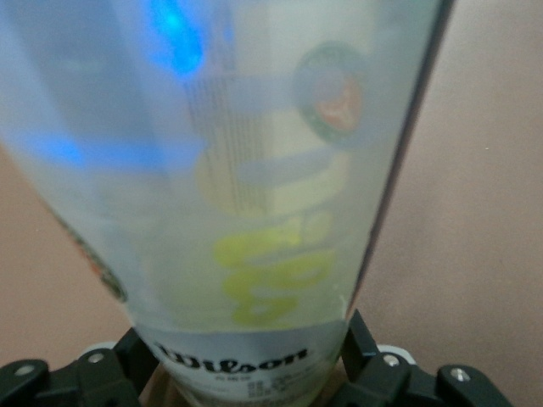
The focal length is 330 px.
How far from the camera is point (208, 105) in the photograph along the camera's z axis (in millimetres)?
60

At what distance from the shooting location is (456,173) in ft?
0.81

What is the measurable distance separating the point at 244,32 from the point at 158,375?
0.500 feet

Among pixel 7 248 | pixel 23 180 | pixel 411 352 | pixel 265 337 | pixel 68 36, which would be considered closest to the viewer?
pixel 68 36

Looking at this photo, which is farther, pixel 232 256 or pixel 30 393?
pixel 30 393

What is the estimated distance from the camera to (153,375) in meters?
0.15

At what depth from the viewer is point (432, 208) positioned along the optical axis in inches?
8.80

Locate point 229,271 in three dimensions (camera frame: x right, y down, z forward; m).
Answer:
(-0.009, 0.013, 0.066)

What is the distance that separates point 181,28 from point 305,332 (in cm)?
7.6

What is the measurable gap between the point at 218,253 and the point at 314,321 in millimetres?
40

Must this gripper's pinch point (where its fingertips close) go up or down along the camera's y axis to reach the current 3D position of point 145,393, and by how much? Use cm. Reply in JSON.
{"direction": "down", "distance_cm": 2.2}

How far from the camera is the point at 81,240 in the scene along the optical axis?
68 millimetres

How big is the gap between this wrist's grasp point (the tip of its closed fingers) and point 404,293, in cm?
8.4

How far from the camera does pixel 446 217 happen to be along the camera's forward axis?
0.22 m

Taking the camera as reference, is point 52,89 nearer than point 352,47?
Yes

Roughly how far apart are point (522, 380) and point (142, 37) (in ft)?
0.64

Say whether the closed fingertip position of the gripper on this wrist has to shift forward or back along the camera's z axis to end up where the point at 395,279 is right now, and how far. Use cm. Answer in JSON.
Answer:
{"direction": "forward", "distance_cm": 2.2}

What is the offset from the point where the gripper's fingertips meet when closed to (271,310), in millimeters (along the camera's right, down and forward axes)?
(10, -39, -90)

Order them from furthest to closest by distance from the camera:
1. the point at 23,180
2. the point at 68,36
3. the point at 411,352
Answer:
the point at 23,180 → the point at 411,352 → the point at 68,36

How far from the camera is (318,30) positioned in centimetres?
8.1

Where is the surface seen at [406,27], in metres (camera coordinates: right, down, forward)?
(0.080, -0.109, 0.197)

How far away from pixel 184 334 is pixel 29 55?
0.207 feet

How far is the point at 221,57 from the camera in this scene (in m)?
0.06

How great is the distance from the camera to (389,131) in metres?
0.16

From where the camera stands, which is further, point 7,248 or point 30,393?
point 7,248

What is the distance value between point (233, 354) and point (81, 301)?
14.1cm

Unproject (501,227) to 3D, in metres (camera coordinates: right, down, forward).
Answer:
(0.147, 0.013, 0.211)
